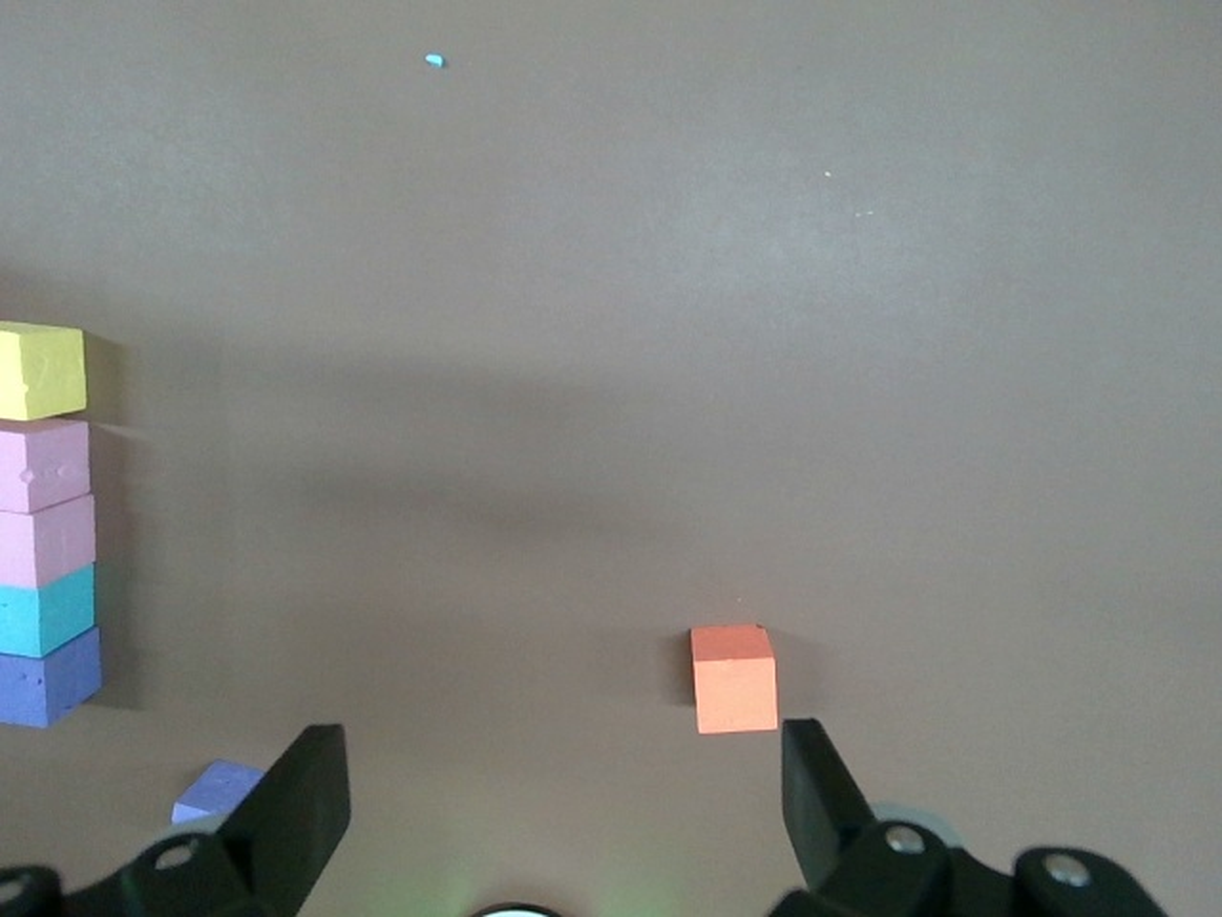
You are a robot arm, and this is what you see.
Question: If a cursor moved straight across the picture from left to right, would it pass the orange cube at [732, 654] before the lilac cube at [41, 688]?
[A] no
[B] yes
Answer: A

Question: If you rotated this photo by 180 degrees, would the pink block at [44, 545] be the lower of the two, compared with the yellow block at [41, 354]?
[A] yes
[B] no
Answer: B

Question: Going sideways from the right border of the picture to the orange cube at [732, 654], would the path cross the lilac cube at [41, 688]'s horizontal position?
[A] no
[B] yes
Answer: A

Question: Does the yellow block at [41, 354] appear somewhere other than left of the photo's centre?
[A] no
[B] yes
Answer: A

